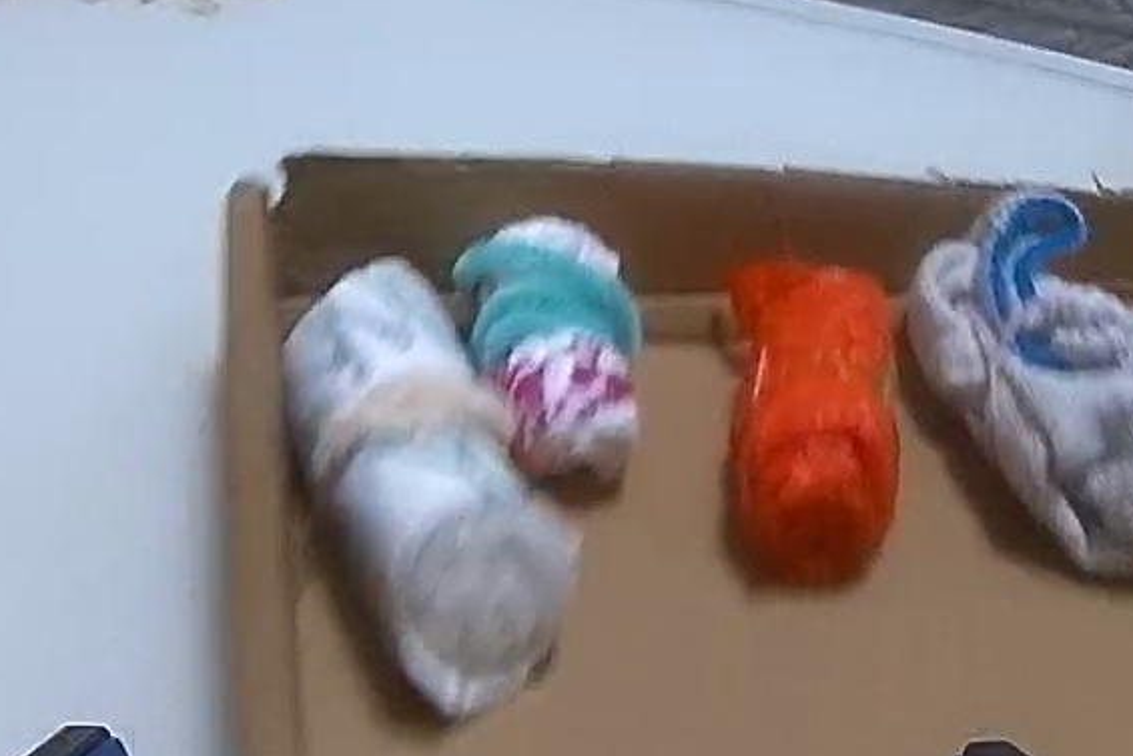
Suppose someone at the camera is told the orange roll at (815, 426) is leftward of the white roll at (424, 496). Were they told the truth? no
Reading the picture like a line of English text, which of the white roll at (424, 496) or the orange roll at (815, 426) would you reach first? the white roll
